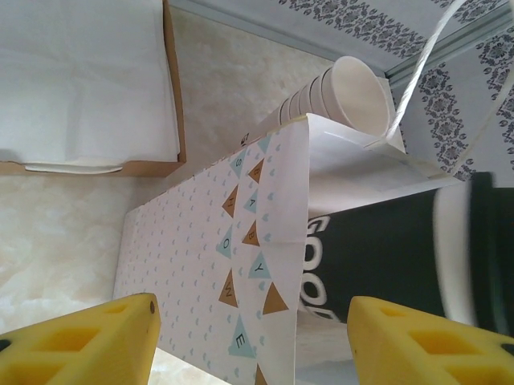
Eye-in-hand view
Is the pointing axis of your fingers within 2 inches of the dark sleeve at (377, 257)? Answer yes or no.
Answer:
no
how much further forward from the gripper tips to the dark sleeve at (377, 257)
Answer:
5.2 centimetres
